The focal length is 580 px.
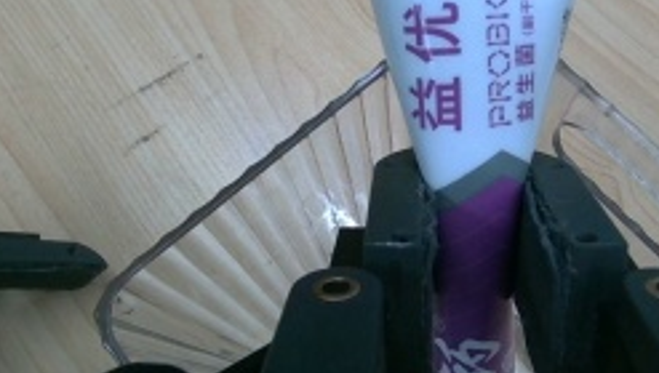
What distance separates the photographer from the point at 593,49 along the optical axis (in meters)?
0.23

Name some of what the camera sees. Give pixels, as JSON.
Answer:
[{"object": "clear ribbed plastic container", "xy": [238, 241]}]

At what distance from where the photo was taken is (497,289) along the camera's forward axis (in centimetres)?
8.9

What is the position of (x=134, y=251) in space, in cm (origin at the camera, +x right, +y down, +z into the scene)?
(-6.8, 2.3, 22.0)

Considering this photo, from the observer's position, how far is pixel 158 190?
229 millimetres

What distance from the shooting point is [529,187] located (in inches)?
3.42

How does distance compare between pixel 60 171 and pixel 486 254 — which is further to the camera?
pixel 60 171

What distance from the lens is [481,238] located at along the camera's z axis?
87mm

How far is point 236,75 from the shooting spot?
9.62 inches

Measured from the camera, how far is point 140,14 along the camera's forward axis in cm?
26.2

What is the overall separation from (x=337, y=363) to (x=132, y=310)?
0.192 ft

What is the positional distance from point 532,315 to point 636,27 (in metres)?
0.20

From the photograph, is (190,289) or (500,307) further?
(190,289)

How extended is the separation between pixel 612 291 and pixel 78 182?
208mm

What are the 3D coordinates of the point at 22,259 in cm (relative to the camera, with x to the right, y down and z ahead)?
(-9.0, 2.2, 18.9)

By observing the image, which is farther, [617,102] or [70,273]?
[617,102]

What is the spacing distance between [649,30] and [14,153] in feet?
0.87

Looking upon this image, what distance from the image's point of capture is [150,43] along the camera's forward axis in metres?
0.26
